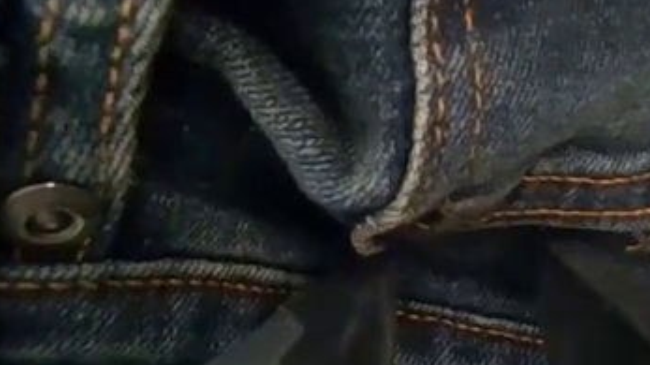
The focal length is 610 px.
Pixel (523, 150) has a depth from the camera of 3.4 inches.
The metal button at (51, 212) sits 3.2 inches from the camera.
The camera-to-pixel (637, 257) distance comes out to 4.0 inches.
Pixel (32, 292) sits 3.3 inches from the camera.
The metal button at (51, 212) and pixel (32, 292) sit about 0.5 inches from each other.
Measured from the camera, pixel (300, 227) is 3.7 inches away.
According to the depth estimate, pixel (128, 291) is 3.4 inches from the camera.
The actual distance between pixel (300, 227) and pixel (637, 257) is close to 2.4 inches.
